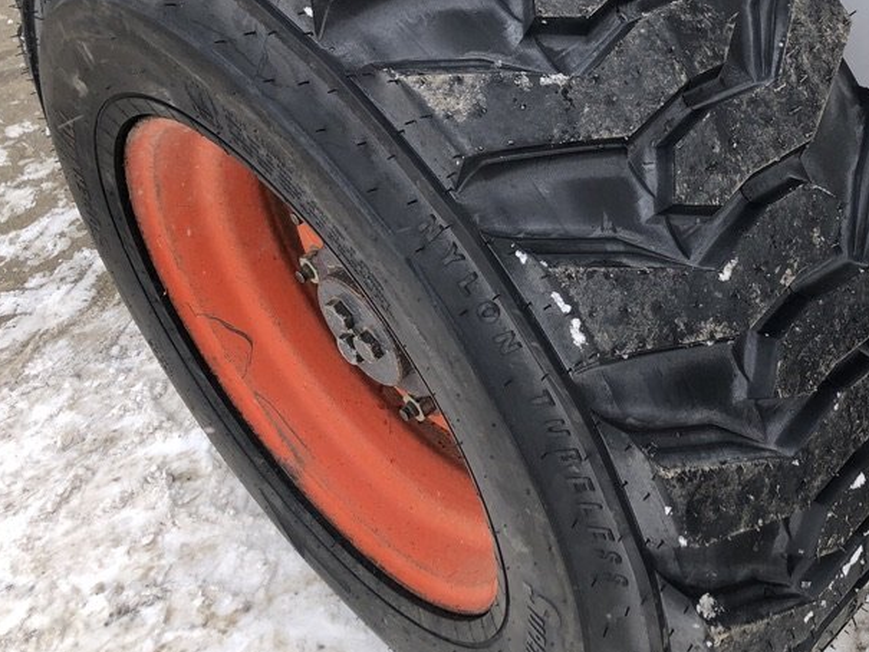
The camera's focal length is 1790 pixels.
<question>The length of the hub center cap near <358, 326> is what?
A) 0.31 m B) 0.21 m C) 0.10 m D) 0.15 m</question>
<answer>D</answer>
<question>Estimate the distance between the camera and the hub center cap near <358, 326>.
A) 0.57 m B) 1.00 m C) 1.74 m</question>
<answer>C</answer>
